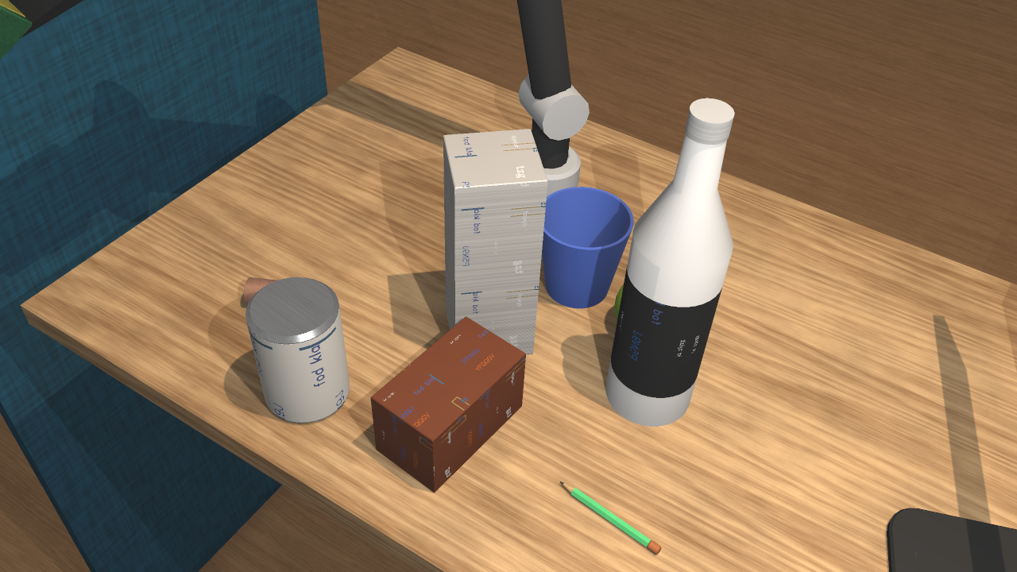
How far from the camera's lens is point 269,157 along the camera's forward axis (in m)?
1.06

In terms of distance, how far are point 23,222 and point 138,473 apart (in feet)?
1.64

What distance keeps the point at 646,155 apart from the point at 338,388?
19.47 inches

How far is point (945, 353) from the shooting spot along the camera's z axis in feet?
2.88

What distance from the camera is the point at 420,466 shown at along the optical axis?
0.74m

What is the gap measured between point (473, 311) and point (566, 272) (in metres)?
0.11

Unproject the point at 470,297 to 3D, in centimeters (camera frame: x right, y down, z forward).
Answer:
(-3.2, 1.0, 79.1)

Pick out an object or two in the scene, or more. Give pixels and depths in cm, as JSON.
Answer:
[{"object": "pencil", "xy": [613, 519], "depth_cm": 73.0}, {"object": "bottle", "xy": [674, 280], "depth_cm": 68.1}]

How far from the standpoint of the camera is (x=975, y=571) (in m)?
0.71

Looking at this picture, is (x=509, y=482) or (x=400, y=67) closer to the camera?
(x=509, y=482)

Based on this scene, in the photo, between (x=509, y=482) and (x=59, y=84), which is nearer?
(x=509, y=482)

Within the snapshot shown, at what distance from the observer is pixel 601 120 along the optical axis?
268.6cm

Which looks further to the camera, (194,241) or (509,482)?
(194,241)

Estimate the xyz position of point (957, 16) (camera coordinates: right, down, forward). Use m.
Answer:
(1.570, -0.943, 3.221)

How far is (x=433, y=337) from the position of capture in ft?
2.85

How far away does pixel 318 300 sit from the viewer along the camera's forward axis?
0.74 metres

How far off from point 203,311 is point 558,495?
0.39m

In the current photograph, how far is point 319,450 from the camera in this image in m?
0.77
